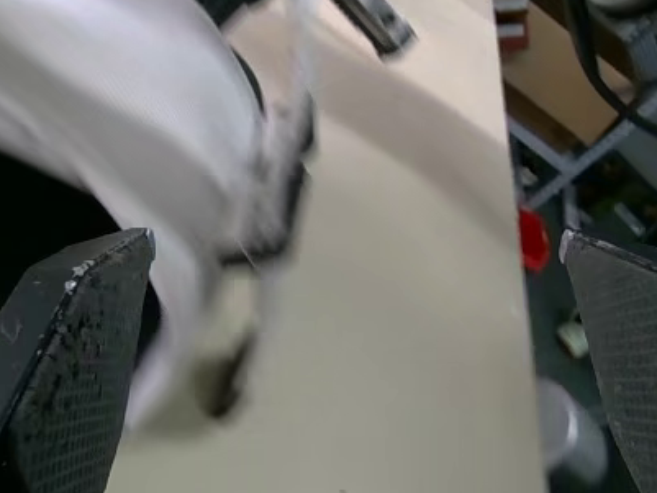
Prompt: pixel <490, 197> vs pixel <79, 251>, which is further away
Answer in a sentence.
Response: Pixel <490, 197> is more distant.

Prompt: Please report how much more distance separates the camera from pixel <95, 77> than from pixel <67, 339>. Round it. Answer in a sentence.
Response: Pixel <95, 77> is farther by 5 centimetres.

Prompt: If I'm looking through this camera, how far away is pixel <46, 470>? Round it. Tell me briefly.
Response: Looks like 6 centimetres.

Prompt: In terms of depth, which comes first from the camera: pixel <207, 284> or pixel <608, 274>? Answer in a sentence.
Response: Pixel <608, 274> is closer.

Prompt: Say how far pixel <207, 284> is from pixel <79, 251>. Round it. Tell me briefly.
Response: About 5 centimetres, straight-line.

